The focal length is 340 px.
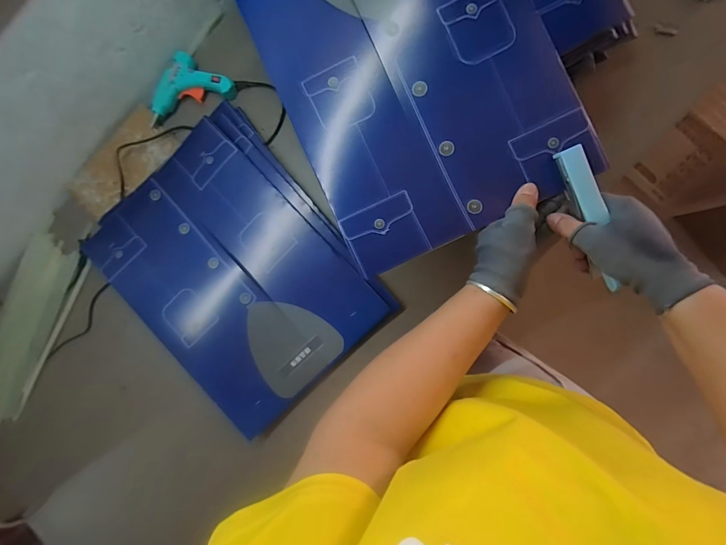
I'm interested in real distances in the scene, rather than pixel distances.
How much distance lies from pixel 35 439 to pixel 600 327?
1.402m

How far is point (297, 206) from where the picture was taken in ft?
1.629

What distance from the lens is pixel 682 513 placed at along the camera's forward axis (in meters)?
0.165

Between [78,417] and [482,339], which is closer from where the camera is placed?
[482,339]

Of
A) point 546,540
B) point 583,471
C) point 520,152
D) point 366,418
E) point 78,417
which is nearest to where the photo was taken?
point 546,540

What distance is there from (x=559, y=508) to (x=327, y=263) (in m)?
0.378

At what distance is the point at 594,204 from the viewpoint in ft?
1.119

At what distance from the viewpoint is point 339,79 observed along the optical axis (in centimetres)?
37.7

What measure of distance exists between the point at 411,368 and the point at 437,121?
0.261 metres

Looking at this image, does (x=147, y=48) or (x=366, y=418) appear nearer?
(x=366, y=418)

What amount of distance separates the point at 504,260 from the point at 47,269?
0.721 metres

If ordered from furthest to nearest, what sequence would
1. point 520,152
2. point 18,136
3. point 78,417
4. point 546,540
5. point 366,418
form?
point 78,417 > point 18,136 > point 520,152 > point 366,418 > point 546,540

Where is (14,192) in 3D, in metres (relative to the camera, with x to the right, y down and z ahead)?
(-0.532, -0.121, 0.522)

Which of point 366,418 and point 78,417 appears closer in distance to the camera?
point 366,418

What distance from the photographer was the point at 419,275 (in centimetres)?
49.3

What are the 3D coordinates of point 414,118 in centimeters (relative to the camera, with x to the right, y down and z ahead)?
(5.6, -16.7, 37.2)

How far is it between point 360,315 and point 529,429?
0.285 meters

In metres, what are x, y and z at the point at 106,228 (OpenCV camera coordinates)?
(-0.406, -0.070, 0.543)

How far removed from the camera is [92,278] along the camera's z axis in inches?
23.43

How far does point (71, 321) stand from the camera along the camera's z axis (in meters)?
0.607

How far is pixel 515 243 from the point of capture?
33.8 centimetres

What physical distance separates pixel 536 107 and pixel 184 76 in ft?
1.602

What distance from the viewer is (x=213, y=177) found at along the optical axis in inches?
19.91
